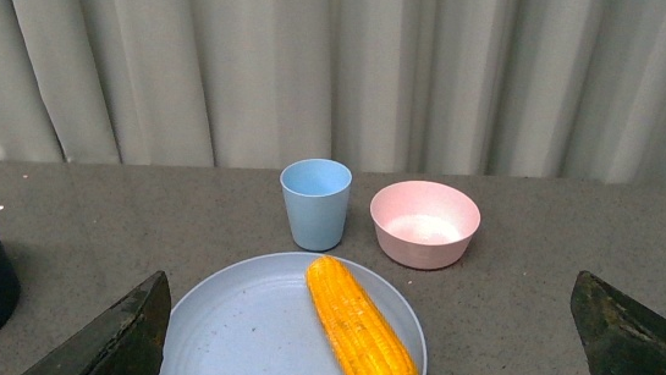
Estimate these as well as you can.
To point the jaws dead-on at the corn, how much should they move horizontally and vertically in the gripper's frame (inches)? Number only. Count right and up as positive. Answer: 1.3, -9.3
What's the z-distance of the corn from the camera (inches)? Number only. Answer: 14.1
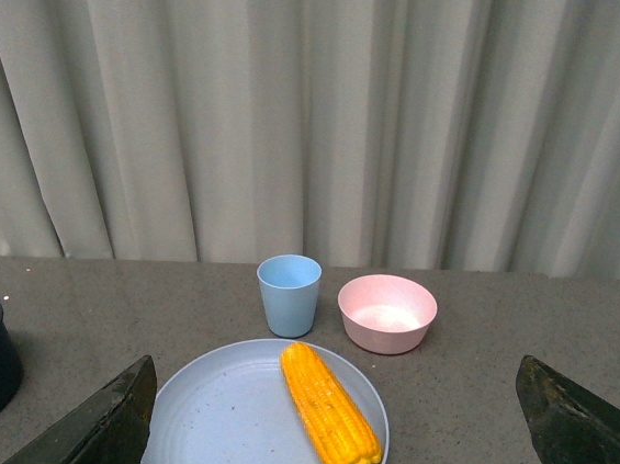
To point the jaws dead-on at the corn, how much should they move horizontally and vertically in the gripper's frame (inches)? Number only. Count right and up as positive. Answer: 1.3, -9.2
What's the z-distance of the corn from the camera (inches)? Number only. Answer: 14.2
